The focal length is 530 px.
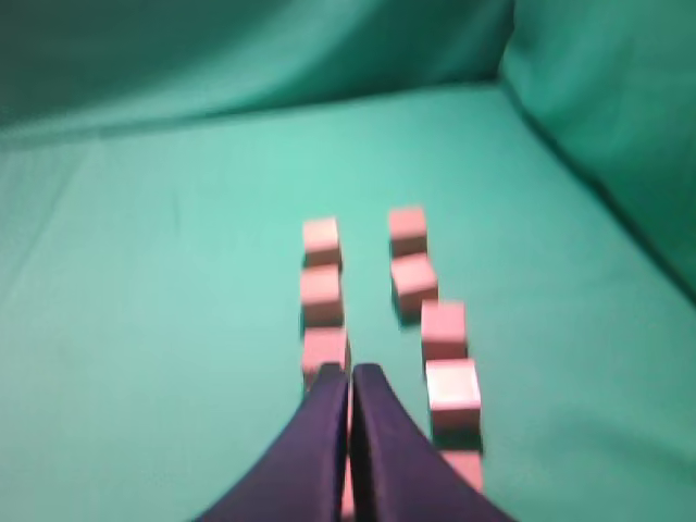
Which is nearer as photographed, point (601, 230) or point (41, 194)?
point (601, 230)

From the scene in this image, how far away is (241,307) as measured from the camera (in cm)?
42.3

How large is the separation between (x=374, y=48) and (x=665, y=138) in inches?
14.64

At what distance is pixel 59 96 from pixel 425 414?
646mm

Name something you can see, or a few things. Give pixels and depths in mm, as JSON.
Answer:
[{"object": "teal table", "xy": [163, 327], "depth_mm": 417}, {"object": "paler cube", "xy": [452, 394], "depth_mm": 322}]

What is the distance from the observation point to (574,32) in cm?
46.8

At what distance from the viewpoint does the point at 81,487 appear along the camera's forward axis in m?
0.326

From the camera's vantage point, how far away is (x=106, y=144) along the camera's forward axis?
651 millimetres

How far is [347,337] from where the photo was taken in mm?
367

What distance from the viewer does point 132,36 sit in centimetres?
66.7

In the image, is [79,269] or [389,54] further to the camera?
[389,54]

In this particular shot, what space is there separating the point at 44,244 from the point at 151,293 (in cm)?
15.0

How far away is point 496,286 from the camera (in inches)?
16.20

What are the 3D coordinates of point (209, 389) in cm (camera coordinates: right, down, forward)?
(-9.7, 10.2, 37.0)

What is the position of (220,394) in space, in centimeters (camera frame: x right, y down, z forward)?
(-8.9, 10.5, 36.6)

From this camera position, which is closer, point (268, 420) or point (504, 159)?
point (268, 420)

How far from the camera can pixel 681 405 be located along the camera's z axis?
0.328 meters

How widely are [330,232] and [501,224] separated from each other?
0.150m
